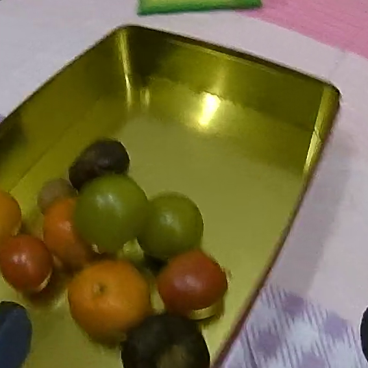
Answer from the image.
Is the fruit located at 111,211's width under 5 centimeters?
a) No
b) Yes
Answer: b
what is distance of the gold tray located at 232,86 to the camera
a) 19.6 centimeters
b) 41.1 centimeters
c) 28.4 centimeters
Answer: c
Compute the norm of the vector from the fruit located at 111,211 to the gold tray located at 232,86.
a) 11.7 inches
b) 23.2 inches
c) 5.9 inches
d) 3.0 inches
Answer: c
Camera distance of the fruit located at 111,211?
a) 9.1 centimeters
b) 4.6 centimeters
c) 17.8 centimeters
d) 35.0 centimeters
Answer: c
